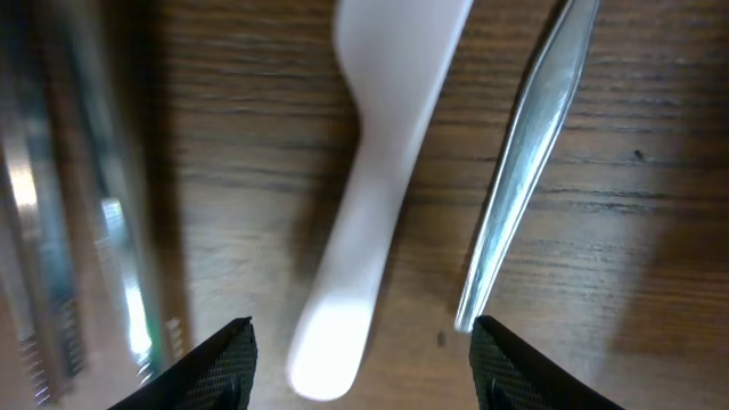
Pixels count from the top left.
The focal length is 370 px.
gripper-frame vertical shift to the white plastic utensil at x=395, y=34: up: 7.0 centimeters
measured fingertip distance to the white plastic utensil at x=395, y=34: 7.2 centimeters
